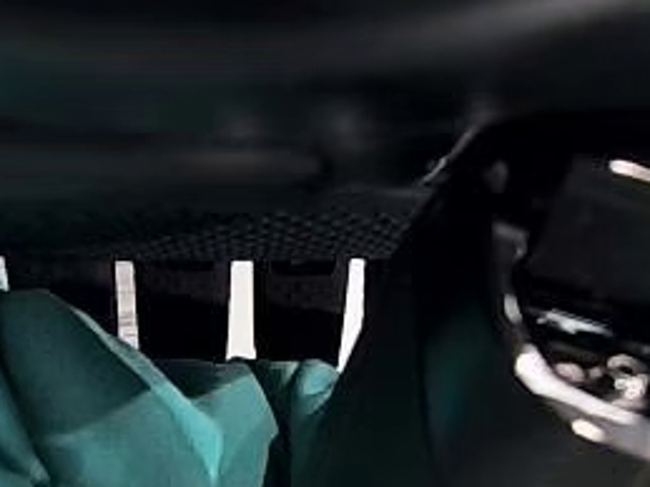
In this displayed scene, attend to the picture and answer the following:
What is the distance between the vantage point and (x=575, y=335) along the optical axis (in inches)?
2.52

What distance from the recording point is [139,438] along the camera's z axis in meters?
0.093

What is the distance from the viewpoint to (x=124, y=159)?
0.062 metres

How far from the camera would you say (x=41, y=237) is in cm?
7.7

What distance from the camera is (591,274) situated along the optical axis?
6.3 cm

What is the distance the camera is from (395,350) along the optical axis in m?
0.068

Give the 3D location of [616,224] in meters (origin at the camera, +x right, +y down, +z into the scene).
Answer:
(0.022, -0.001, 0.062)

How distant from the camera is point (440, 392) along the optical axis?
63 millimetres

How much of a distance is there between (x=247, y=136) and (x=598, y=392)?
33 millimetres

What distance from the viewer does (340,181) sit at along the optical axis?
0.067 m

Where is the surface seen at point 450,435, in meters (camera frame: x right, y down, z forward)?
(0.010, 0.016, 0.062)

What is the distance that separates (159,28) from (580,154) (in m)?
0.032

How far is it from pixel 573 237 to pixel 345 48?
0.023 m

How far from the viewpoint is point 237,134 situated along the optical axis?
6.0 centimetres

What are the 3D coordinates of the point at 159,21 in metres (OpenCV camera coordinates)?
(-0.011, -0.014, 0.052)
